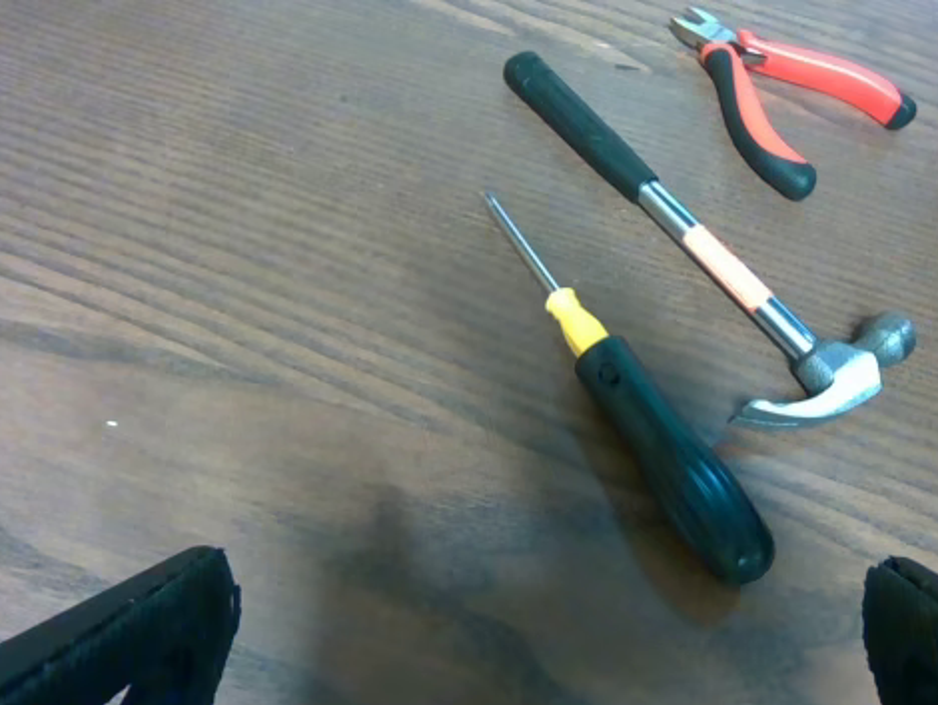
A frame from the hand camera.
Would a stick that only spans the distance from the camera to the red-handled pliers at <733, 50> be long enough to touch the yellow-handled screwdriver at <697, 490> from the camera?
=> Yes.
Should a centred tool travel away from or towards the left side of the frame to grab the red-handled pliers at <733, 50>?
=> Away from.
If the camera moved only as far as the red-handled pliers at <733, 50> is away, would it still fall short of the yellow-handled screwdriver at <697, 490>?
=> No.
